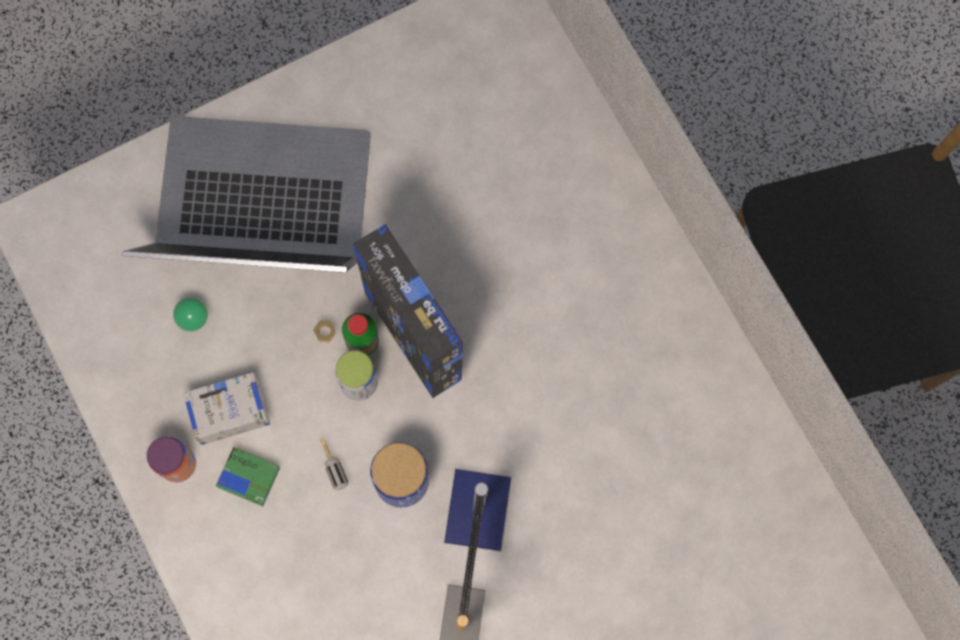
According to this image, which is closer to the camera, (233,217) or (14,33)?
(233,217)

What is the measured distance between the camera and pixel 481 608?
223.8 centimetres

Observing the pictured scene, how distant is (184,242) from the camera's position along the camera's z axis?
93.30 inches

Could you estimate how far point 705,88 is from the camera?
129.18 inches

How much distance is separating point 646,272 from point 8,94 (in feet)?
5.45

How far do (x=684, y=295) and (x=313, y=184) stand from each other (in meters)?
0.65

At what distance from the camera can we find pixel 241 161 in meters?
2.40

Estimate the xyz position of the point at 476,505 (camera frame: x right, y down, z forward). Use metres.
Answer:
(-0.005, 0.265, 2.034)

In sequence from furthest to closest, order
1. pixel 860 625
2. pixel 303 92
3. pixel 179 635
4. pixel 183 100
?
1. pixel 183 100
2. pixel 179 635
3. pixel 303 92
4. pixel 860 625

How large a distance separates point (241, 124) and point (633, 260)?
0.70 metres

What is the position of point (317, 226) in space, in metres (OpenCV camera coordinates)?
(-0.271, -0.156, 2.380)

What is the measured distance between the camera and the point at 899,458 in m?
3.09

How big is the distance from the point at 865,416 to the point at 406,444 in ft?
4.39

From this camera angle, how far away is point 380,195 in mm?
2408

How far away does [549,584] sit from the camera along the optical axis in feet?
7.42

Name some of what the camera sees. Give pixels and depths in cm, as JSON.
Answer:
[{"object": "bottle", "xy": [360, 333], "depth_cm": 223.7}, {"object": "laptop", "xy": [261, 194], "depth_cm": 239.1}]

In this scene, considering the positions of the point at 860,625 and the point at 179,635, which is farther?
the point at 179,635

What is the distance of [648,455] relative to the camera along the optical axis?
2314 millimetres
